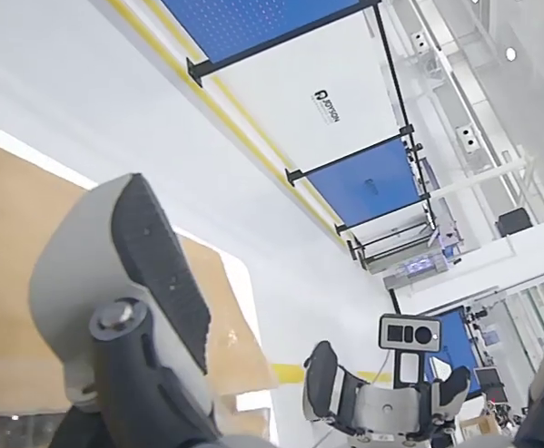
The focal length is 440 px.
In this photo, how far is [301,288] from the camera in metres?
3.089

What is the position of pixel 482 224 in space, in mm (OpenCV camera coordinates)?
(3005, 27, 5846)

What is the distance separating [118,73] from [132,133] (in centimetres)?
28.8

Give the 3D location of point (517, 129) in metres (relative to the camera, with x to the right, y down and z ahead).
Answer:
(3.736, -1.448, 6.035)

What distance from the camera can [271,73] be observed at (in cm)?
265.4

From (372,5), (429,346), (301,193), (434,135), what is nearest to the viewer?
(429,346)

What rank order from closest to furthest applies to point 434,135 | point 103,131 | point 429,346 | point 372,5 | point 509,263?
point 429,346, point 103,131, point 372,5, point 509,263, point 434,135

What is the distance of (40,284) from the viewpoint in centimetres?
9.1

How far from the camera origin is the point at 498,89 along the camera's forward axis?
20.593ft

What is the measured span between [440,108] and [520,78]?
4.667 ft

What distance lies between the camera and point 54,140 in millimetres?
1452

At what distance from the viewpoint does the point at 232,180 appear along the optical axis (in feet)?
8.795

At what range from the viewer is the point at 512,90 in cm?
616.0

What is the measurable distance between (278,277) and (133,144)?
4.241ft

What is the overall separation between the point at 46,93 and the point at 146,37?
876 millimetres

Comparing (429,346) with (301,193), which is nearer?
(429,346)

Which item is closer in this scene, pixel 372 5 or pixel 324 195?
pixel 372 5

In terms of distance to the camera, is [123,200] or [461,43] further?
[461,43]

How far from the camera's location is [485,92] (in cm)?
633.0

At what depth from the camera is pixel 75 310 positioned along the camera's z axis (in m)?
0.090

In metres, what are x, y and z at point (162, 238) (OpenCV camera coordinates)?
(-0.025, 0.003, 0.109)

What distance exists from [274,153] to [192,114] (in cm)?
99.0

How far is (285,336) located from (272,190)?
3.745 feet
